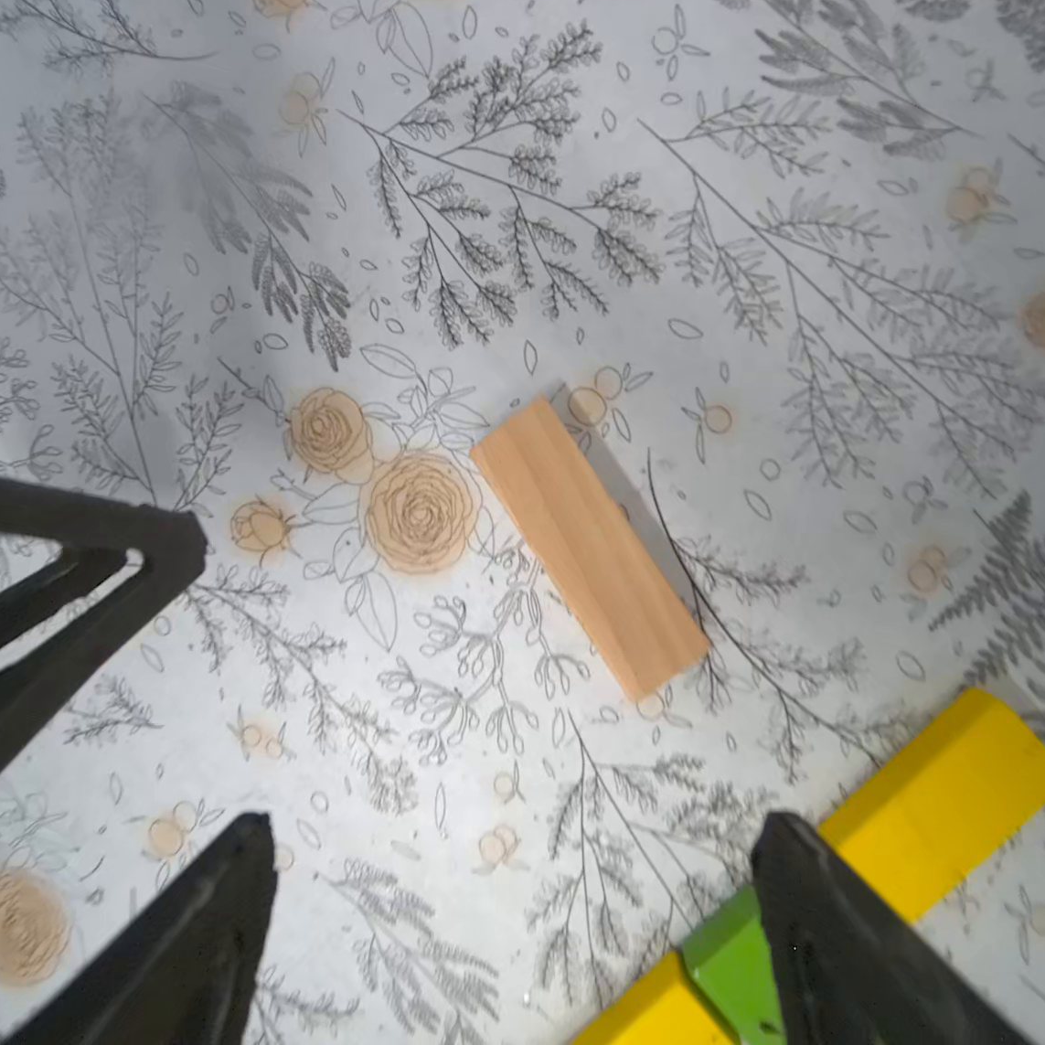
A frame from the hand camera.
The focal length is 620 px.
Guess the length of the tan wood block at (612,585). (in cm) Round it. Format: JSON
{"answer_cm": 9}

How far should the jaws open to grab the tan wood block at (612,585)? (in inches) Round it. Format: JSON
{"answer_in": 1}

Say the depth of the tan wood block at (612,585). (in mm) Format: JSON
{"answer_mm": 189}

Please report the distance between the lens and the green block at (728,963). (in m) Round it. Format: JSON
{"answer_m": 0.19}

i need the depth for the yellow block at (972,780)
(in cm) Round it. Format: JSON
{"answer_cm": 18}

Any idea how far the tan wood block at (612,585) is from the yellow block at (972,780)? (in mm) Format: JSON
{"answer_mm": 116}

